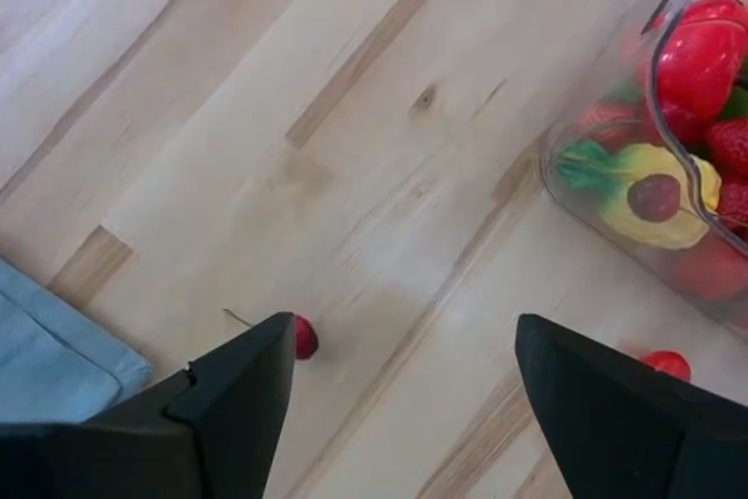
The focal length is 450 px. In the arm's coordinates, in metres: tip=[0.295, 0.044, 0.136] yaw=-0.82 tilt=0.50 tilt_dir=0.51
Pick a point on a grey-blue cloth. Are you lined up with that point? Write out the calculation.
Grey-blue cloth: at (22, 362)
Spot straight below the gripper: (355, 322)
Offset right in the image ≈ -0.162 m
Offset up in the image ≈ -0.020 m
Image right, in the arm's axes = (cos(yaw), sin(yaw)) = (cos(-0.82), sin(-0.82)) = (0.682, -0.731)
Image up, in the arm's axes = (-sin(yaw), cos(yaw)) = (0.731, 0.682)
Move = offset right × image right + offset up × image up = -0.162 × (0.682, -0.731) + (-0.020) × (0.731, 0.682) = (-0.125, 0.105) m
Target = tip + move = (0.295, 0.044) + (-0.125, 0.105) = (0.170, 0.149) m
Distance to move = √((-0.125)² + 0.105²) = 0.163 m
Lined up (within 0.02 m)? 0.163 ≥ 0.02, so no
